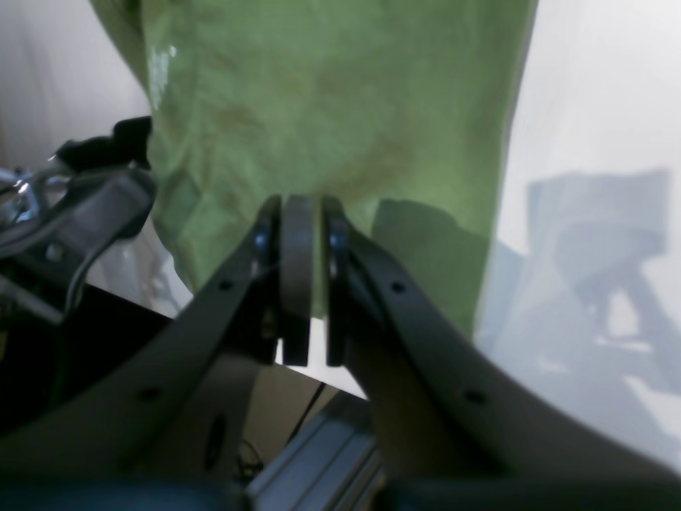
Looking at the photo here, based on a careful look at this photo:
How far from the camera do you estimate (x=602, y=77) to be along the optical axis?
0.497 feet

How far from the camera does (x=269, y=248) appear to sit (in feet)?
0.308

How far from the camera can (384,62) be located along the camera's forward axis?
184mm

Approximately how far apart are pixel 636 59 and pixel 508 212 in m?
0.069

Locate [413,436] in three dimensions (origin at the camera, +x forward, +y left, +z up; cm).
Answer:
(6.8, -1.2, -3.1)

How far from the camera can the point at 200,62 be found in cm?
22.6

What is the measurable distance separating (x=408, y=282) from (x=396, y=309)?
0.011m

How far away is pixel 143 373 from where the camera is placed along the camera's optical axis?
59mm

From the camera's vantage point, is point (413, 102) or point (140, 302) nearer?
point (413, 102)

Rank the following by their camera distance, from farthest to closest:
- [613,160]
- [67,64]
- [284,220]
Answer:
1. [67,64]
2. [613,160]
3. [284,220]

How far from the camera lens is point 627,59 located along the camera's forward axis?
147mm

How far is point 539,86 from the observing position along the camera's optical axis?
0.162 m

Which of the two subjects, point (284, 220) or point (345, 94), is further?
point (345, 94)

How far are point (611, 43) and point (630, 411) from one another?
15.7cm

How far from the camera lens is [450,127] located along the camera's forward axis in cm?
18.1

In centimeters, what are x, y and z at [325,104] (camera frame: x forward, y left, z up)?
(20.4, 0.8, 7.9)

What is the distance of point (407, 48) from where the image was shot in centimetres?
17.8

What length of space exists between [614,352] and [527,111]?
113 mm

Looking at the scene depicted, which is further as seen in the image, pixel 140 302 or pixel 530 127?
pixel 140 302

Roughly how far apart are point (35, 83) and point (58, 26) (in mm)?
84

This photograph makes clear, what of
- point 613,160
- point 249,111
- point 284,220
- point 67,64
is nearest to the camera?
point 284,220

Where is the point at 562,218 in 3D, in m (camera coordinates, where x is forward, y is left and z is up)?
(0.175, -0.094, 0.016)

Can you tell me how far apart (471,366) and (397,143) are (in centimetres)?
14.9
